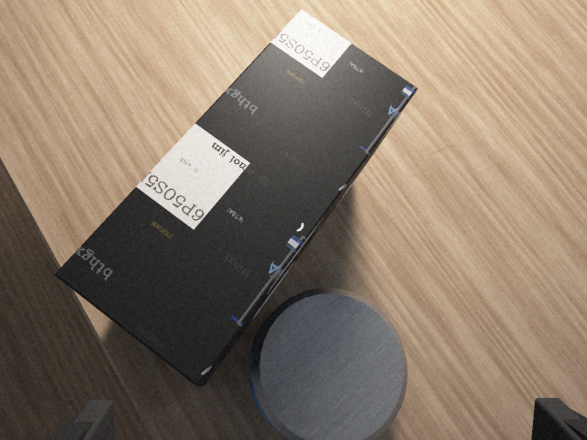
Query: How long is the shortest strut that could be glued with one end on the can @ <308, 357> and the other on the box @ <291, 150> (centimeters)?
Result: ~0.6 cm
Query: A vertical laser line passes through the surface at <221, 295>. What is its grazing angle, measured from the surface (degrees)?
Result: ~90 deg
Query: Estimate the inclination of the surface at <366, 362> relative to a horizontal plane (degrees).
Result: ~0 deg
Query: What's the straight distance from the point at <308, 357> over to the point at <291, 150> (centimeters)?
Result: ~11.4 cm
